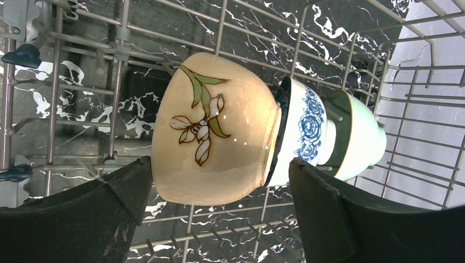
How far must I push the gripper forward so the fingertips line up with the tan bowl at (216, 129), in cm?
0.8 centimetres
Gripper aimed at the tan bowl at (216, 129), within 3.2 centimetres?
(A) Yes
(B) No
(A) Yes
